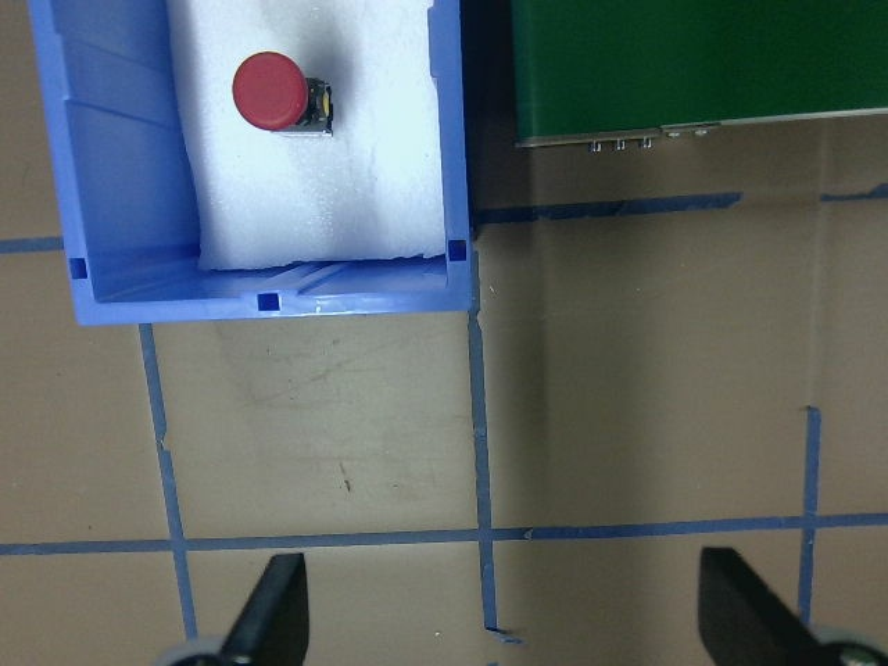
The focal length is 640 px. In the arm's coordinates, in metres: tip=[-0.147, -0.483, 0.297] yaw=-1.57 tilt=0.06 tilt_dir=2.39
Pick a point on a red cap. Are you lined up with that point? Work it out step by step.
Red cap: pixel (269, 89)
Spot straight below the gripper: (484, 349)
Offset right in the image ≈ -0.109 m
Offset up in the image ≈ 0.156 m
Image right, in the arm's axes = (cos(yaw), sin(yaw)) = (cos(-1.57), sin(-1.57)) = (0.001, -1.000)
Image up, in the arm's axes = (-sin(yaw), cos(yaw)) = (1.000, 0.001)
Move = offset right * image right + offset up * image up = -0.109 * (0.001, -1.000) + 0.156 * (1.000, 0.001) = (0.156, 0.109) m
New position = tip + move = (-0.147, -0.483) + (0.156, 0.109) = (0.009, -0.374) m
Length of the move = sqrt(0.156^2 + 0.109^2) = 0.190 m
Lined up (within 0.02 m)? 0.190 >= 0.02, so no
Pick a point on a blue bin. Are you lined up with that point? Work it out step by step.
Blue bin: pixel (131, 228)
Spot straight below the gripper: (484, 349)
Offset right in the image ≈ -0.197 m
Offset up in the image ≈ 0.089 m
Image right, in the arm's axes = (cos(yaw), sin(yaw)) = (cos(-1.57), sin(-1.57)) = (0.001, -1.000)
Image up, in the arm's axes = (-sin(yaw), cos(yaw)) = (1.000, 0.001)
Move = offset right * image right + offset up * image up = -0.197 * (0.001, -1.000) + 0.089 * (1.000, 0.001) = (0.089, 0.197) m
New position = tip + move = (-0.147, -0.483) + (0.089, 0.197) = (-0.058, -0.286) m
Length of the move = sqrt(0.089^2 + 0.197^2) = 0.216 m
Lined up (within 0.02 m)? 0.216 >= 0.02, so no
